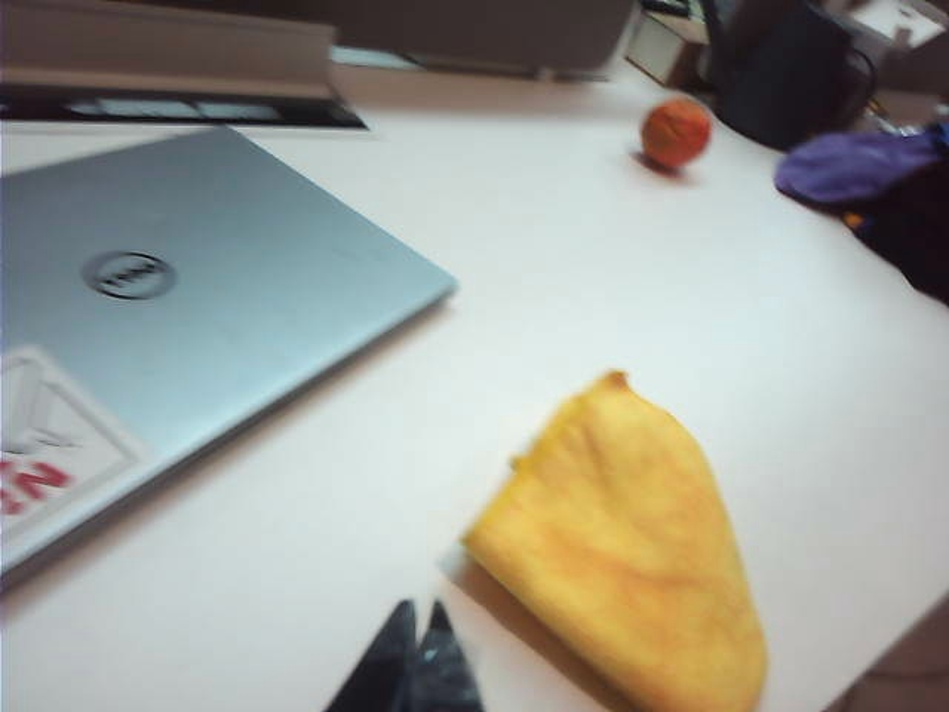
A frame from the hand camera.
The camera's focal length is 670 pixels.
[request] If this photo were printed as a transparency, would the laptop appear on the left or right when viewed face-up?
[reply] Left.
[request] Hit the laptop from its left side, as seen in the image: would it move toward the picture's middle?
[reply] Yes.
